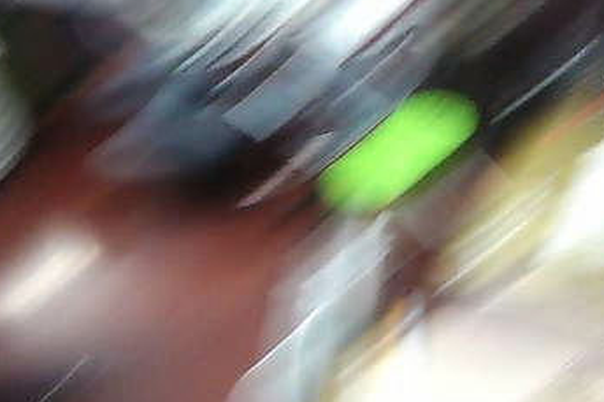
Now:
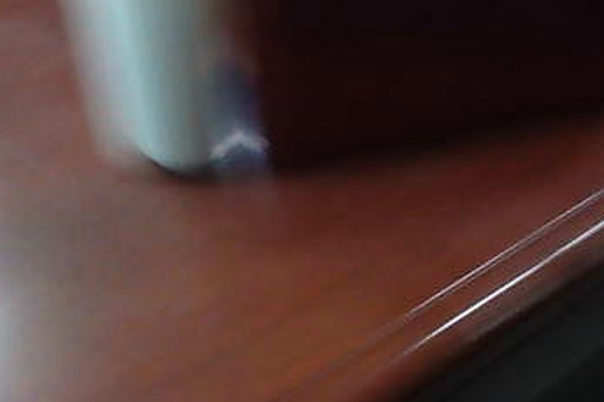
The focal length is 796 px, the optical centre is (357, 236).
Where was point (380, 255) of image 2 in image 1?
out of view
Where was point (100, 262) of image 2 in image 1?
out of view
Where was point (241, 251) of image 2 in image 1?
out of view
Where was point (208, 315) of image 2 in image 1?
out of view
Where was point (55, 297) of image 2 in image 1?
out of view
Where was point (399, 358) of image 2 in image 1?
out of view
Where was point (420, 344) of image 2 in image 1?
out of view
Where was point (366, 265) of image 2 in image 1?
out of view
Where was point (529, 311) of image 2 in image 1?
out of view
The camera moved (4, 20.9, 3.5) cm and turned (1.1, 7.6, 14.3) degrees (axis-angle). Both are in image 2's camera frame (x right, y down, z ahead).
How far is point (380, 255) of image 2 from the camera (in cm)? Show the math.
Match in image 1: out of view, so can't triangulate
Estimated depth ≈ 27.4 cm
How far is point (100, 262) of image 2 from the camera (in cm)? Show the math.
Match in image 1: out of view, so can't triangulate
Estimated depth ≈ 28.1 cm
